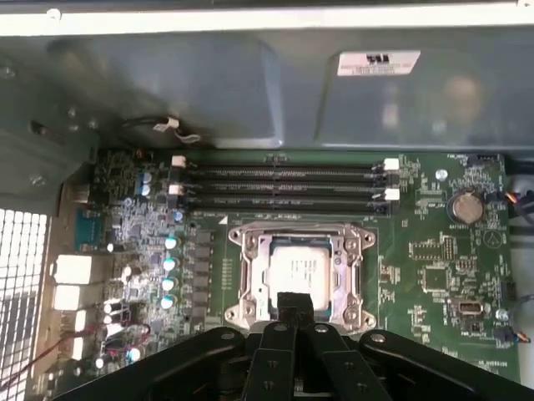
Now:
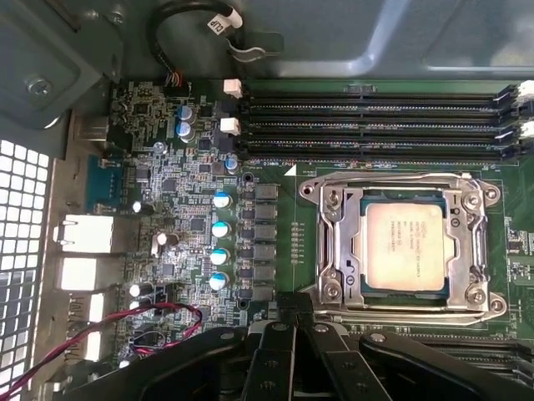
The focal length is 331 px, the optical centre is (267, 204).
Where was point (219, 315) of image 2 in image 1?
[170, 326]
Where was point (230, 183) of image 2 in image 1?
[179, 229]
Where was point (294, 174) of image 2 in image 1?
[225, 222]
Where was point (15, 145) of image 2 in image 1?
[24, 214]
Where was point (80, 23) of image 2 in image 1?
[66, 137]
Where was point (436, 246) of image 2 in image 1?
[323, 278]
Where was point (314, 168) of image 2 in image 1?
[240, 218]
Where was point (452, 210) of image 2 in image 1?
[336, 252]
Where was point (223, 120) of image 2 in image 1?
[170, 186]
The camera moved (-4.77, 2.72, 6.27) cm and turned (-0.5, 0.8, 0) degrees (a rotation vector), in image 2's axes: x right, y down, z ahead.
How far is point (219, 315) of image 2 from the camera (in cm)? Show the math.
In image 1: (170, 326)
Lens distortion: small
Without the rotation = (170, 326) rotated by (0.5, -0.8, 0) degrees = (165, 323)
Shift in x = 165 − 219 = -54 px
Pixels from centre = 165 − 267 = -102 px
Depth = (focal length × move right − pixels from centre × move ahead) ÷ shift = (331 × (-4.77) − (-102) × 6.27) ÷ (-54) = (-1578.87 − (-639.54)) ÷ (-54) = -939.33 ÷ (-54) = 17.4 cm
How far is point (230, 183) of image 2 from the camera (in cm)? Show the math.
In image 1: (179, 229)
Lens distortion: small
Without the rotation = (179, 229) rotated by (0.5, -0.8, 0) degrees = (174, 226)
Shift in x = 174 − 230 = -56 px
Pixels from centre = 174 − 267 = -93 px
Depth = (focal length × move right − pixels from centre × move ahead) ÷ shift = (331 × (-4.77) − (-93) × 6.27) ÷ (-56) = (-1578.87 − (-583.11)) ÷ (-56) = -995.76 ÷ (-56) = 17.8 cm
